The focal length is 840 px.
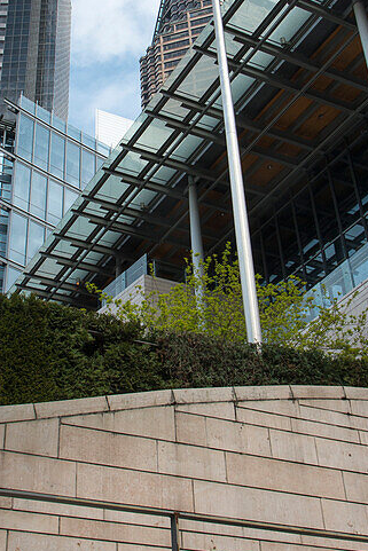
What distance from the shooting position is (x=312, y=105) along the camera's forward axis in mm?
28769

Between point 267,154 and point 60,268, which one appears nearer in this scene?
point 267,154

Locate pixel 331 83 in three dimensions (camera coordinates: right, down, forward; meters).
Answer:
(4.97, -6.49, 28.08)

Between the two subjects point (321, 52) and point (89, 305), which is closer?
point (321, 52)

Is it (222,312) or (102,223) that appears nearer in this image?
(222,312)

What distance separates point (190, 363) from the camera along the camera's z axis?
12.7 m

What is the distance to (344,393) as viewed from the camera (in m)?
12.2

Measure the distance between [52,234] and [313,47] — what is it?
46.7 feet

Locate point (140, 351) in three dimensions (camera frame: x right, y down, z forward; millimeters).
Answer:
(-637, 1080, 12241)

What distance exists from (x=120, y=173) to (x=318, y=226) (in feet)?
24.8

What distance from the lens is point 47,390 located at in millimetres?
11014

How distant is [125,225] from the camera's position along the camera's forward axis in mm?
34460

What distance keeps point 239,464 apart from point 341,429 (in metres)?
1.86

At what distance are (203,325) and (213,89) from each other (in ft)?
32.6

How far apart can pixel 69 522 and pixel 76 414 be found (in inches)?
48.6

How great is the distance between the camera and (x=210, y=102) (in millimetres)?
28022

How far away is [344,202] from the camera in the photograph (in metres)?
29.9

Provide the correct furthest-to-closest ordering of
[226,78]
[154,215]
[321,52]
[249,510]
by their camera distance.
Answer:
[154,215] → [321,52] → [226,78] → [249,510]

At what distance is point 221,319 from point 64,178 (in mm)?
47226

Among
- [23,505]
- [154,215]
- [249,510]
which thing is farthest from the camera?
[154,215]

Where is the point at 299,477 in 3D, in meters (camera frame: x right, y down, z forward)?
(1.48, 2.58, 11.16)

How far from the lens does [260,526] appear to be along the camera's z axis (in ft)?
26.5

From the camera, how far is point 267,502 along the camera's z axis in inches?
423
